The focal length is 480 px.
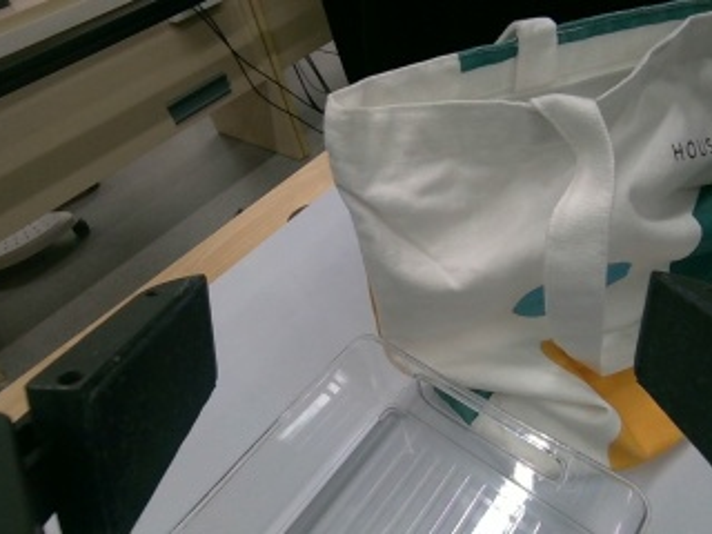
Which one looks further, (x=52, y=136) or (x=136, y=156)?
(x=136, y=156)

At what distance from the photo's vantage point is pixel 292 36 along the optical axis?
1581 millimetres

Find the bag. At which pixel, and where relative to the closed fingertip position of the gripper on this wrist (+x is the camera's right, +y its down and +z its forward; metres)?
[459,201], offset (0.037, -0.040, 0.122)

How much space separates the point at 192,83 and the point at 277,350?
4.204 feet

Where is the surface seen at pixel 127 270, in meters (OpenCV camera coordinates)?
(-0.730, 0.011, 1.576)

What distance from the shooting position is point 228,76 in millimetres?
1493

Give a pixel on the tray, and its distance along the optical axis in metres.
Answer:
(426,477), 0.282 metres

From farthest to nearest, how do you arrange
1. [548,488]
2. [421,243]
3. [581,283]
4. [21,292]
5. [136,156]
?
[21,292] → [136,156] → [548,488] → [421,243] → [581,283]

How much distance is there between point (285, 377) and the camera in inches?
14.14

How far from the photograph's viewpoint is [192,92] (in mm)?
1441

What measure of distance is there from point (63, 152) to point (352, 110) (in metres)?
1.334

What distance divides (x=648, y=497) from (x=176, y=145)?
220.7 centimetres

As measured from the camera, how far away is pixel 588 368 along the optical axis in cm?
25.6

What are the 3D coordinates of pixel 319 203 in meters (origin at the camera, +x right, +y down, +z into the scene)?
(-0.038, -0.066, 0.508)

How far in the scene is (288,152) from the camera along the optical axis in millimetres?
1835

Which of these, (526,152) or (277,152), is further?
(277,152)

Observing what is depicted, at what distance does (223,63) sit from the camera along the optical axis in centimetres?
146.7

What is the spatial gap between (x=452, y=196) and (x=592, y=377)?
0.127 m

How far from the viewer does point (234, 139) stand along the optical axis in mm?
2054
